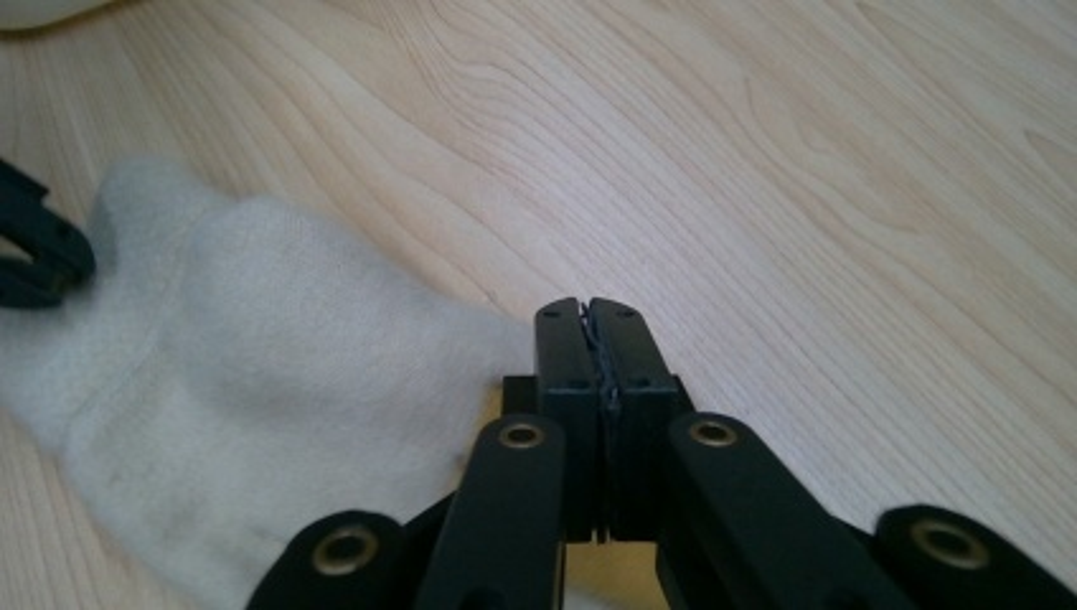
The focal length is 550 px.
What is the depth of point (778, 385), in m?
0.152
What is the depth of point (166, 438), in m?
0.131
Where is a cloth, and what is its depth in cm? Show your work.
Position in the image: (247, 387)
Endpoints: (130, 547), (339, 226)
Size in pixels = sqrt((339 - 130)^2 + (547 - 226)^2) = 383 px
True size: about 9.3 cm
Distance = focal length * true size / size in pixels = 550 * 9.3 / 383 = 13.4 cm
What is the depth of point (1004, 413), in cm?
14.8
